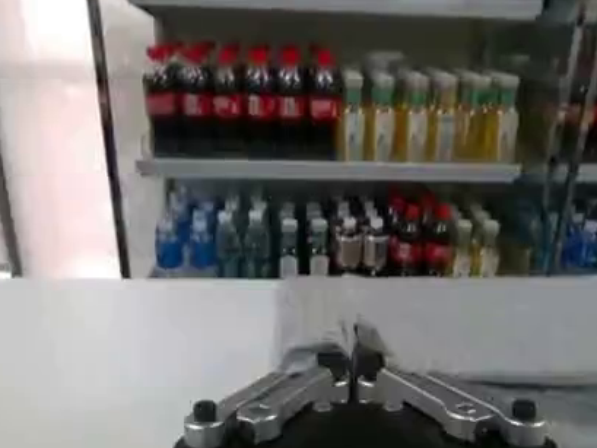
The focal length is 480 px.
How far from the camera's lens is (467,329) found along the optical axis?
1.052ft

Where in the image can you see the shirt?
[552, 331]

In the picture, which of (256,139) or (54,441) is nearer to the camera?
(54,441)

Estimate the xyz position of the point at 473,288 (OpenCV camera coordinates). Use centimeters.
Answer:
(14.0, 5.1, 37.6)

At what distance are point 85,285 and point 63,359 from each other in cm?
9.9

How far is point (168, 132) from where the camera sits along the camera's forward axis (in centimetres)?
110.5

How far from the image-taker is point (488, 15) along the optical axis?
1.03 m

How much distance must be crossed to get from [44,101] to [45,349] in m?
1.60

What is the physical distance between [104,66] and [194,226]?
1.301ft

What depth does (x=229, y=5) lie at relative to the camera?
40.22 inches

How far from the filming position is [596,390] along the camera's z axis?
262 millimetres

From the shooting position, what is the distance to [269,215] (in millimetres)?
1264

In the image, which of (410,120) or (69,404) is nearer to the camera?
(69,404)

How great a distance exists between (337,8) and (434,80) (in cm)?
27.5

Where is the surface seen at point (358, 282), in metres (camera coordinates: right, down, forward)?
(0.048, 0.047, 0.384)

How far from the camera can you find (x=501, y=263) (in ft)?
4.01

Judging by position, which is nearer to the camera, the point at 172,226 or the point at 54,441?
the point at 54,441

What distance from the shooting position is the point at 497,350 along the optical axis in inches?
11.70
